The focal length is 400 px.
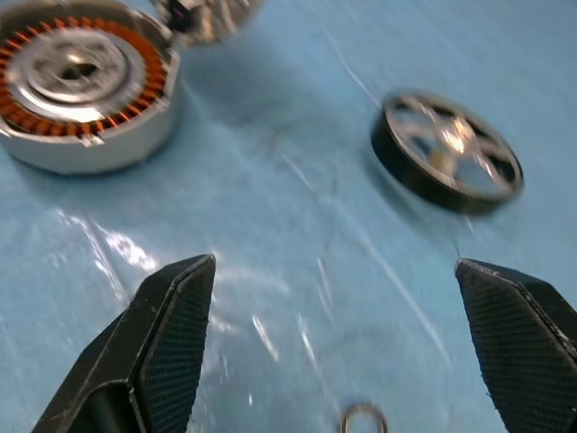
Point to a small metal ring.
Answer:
(364, 429)

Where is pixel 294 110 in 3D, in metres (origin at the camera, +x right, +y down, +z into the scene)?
(0.003, -0.062, 0.236)

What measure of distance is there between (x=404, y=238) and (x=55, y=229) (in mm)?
169

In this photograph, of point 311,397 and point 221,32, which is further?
point 221,32

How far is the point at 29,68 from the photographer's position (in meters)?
0.180

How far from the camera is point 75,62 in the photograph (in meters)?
0.186

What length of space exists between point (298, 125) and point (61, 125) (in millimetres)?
120

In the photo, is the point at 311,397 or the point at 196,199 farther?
the point at 196,199

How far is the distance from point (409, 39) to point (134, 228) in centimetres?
23.3

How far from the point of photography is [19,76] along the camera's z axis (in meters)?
0.179

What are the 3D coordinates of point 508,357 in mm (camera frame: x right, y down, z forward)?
(45, 29, 79)

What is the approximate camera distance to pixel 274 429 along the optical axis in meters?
0.155

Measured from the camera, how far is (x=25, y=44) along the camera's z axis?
18.8cm

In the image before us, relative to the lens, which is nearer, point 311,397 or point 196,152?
point 311,397

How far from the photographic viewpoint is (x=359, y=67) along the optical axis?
0.264 m

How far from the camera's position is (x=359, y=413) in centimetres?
16.4

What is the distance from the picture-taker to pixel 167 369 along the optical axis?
70 mm

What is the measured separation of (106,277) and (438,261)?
0.527 ft
